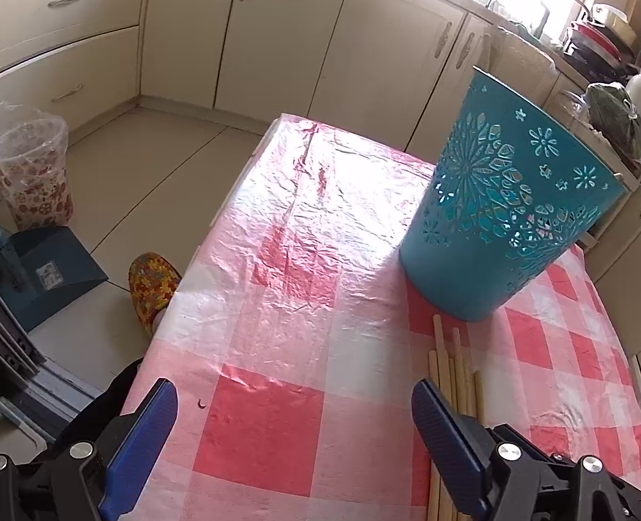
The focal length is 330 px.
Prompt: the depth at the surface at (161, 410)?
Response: 91 mm

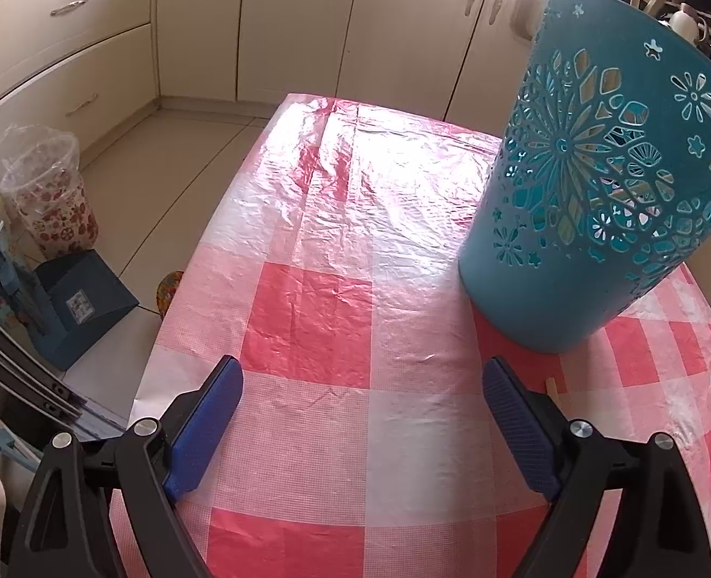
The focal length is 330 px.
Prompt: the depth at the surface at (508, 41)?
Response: 706 mm

